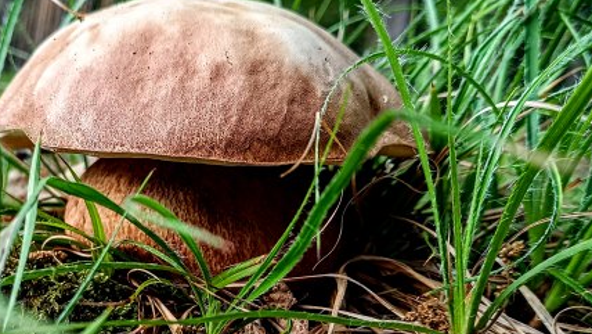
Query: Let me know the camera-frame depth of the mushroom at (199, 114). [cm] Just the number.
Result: 20.1
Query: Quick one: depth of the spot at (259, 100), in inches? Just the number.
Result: 8.0
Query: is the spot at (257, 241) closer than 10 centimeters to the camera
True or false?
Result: False.
